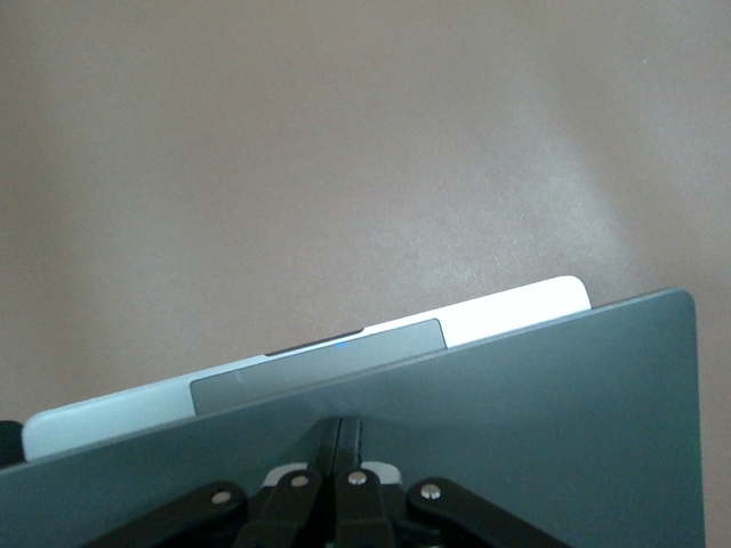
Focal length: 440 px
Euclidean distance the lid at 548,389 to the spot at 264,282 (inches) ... 6
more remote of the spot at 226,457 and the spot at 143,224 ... spot at 143,224
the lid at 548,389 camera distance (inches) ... 6
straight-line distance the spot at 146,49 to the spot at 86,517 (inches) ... 10
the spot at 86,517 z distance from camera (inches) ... 6
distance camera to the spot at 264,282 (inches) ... 10
